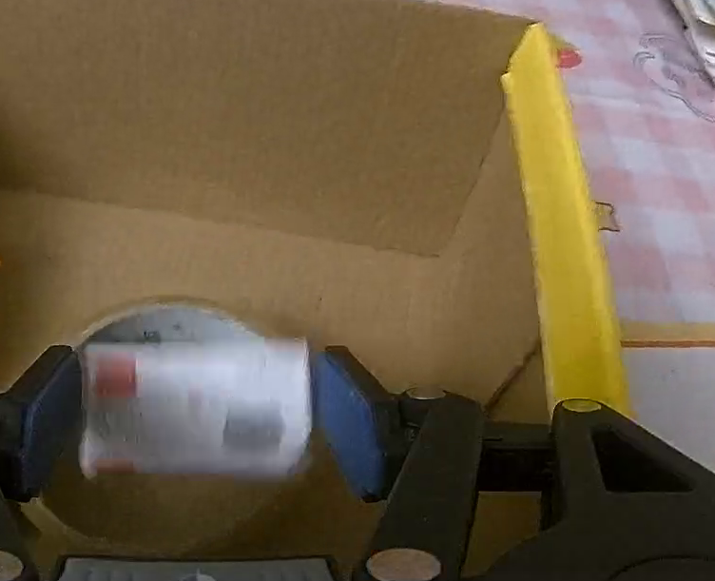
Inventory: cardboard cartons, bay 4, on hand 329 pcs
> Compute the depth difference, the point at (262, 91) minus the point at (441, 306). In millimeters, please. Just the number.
-48
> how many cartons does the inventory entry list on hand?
The entry lists 329 pcs on hand.
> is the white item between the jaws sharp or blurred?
Blurred.
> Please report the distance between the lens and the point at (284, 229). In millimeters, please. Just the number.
293
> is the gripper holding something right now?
Yes, it is.
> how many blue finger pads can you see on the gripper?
There are two blue finger pads.
